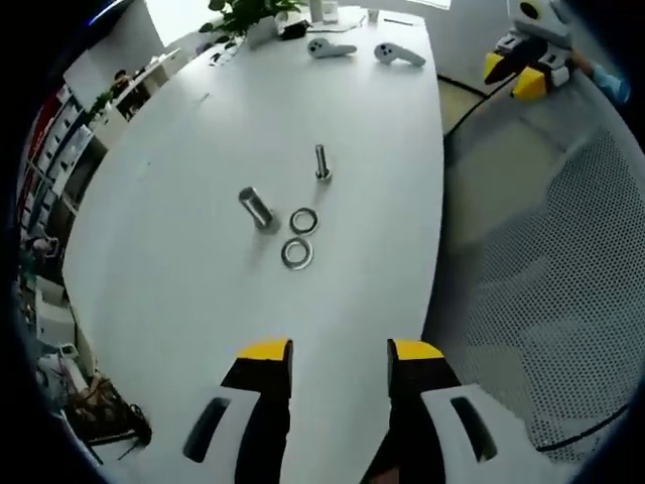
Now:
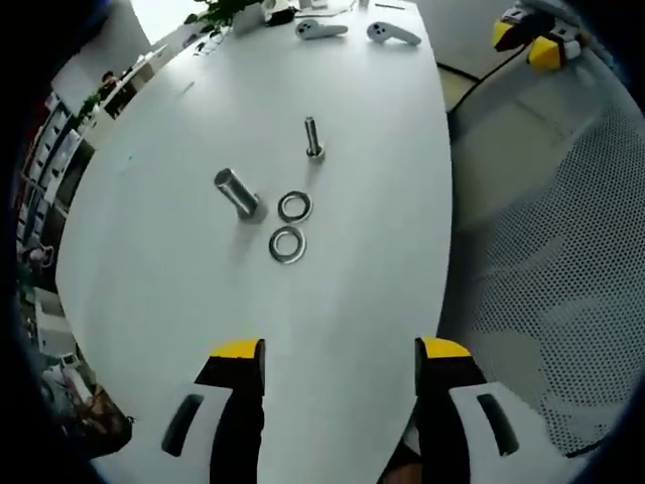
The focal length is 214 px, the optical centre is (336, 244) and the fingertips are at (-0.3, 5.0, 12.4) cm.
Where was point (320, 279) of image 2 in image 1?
[325, 285]
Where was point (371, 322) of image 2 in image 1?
[366, 325]
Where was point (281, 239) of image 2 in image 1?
[292, 248]
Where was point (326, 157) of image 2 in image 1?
[333, 179]
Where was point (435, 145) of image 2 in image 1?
[431, 172]
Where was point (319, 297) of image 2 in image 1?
[323, 301]
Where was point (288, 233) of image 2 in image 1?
[297, 244]
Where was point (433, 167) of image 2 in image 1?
[427, 193]
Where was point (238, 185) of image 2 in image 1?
[258, 201]
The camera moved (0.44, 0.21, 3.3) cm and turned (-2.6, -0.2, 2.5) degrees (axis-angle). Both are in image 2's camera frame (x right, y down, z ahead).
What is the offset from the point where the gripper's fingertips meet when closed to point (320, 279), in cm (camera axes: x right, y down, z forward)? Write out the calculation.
Match in image 1: (325, 285)
Lens distortion: small
Without the rotation = (325, 285) rotated by (2.6, 0.2, -2.5) degrees = (327, 275)
Disparity in x = 327 - 320 = 7 px, too small to triangulate
Depth by eye ~ 18.9 cm
Right of the camera = (x - centre x) * depth / focal length = (320 - 336) * 18.9 / 214 = -1.4 cm
Down from the camera = (y - centre y) * depth / focal length = (279 - 244) * 18.9 / 214 = 3.1 cm
Offset = (right, down, depth) - fingertips = (-1.4, 3.1, 18.9) - (-0.3, 5.0, 12.4) = (-1.1, -1.9, 6.5) cm
Between the fingers? no
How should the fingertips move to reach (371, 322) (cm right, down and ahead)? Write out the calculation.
Match in image 1: (366, 325)
Lens distortion: too large to triangulate
Depth by eye ~ 17.7 cm
Right of the camera ~ 3.0 cm
Down from the camera ~ 6.8 cm
Offset = (right, down, depth) - fingertips = (3.0, 6.8, 17.7) - (-0.3, 5.0, 12.4) = (3.3, 1.8, 5.3) cm
Between the fingers? no
